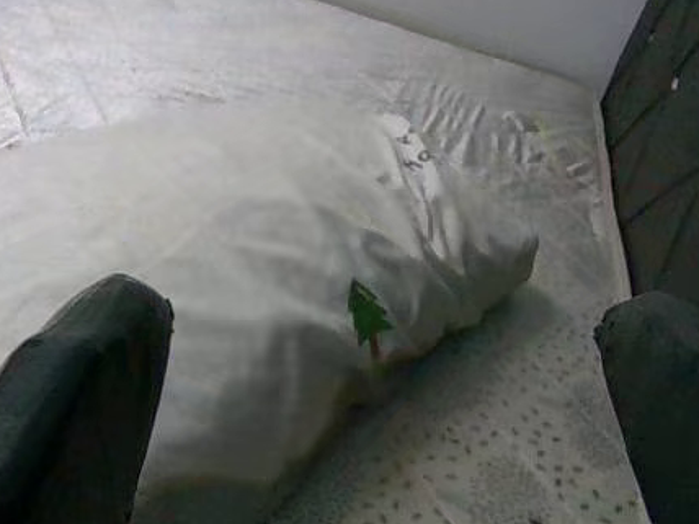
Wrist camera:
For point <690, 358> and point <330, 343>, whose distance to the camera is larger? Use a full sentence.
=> Of point <690, 358> and point <330, 343>, the more distant from the viewpoint is point <330, 343>.
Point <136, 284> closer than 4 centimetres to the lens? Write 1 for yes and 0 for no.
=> 0
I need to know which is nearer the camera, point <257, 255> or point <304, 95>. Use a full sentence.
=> Between point <304, 95> and point <257, 255>, the nearer to the camera turns out to be point <257, 255>.
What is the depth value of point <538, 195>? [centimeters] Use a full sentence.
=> Seen from the camera, point <538, 195> lies at a depth of 97.0 centimetres.
